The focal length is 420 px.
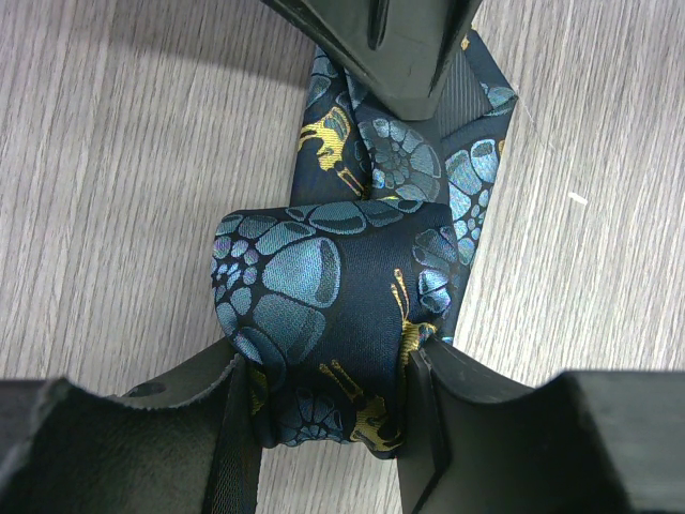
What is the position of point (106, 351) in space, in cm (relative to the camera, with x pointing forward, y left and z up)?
(15.0, 8.6, -3.3)

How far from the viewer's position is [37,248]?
0.483ft

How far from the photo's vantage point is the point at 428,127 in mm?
144

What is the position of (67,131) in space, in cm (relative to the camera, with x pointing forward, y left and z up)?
(14.8, 9.8, 4.6)

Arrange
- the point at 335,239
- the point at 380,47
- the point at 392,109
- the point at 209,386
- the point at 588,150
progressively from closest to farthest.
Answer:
the point at 209,386
the point at 335,239
the point at 380,47
the point at 392,109
the point at 588,150

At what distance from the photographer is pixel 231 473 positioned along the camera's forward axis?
8.7 cm

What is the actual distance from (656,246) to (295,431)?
0.167 m

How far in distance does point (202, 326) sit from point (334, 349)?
0.078 meters

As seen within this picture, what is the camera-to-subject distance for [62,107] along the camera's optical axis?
0.484 feet

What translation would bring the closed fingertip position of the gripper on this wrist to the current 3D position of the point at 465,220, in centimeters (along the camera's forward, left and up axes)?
(0.5, -4.8, 3.3)

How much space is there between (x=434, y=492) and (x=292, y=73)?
0.142 m

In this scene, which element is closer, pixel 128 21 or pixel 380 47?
pixel 380 47

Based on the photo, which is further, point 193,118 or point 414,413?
point 193,118

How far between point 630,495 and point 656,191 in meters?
0.183

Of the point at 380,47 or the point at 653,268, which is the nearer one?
the point at 380,47

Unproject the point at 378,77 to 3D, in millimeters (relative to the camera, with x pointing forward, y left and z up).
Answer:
(127, -11, 55)

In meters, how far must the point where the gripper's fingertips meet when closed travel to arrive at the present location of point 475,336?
0.059

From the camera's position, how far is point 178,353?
0.502 ft

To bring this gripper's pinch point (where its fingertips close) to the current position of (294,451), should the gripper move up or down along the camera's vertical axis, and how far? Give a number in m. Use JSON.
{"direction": "down", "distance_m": 0.054}

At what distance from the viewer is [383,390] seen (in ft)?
0.319

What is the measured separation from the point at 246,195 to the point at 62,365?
0.090 metres

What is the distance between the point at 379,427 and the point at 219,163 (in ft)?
0.350

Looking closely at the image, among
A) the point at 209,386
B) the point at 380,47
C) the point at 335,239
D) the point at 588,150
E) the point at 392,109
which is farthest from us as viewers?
the point at 588,150

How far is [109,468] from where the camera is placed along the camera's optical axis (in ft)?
0.152

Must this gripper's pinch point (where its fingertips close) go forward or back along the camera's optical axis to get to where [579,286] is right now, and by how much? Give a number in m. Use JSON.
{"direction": "forward", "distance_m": 0.021}

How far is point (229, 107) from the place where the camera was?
0.154m

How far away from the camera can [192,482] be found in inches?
2.52
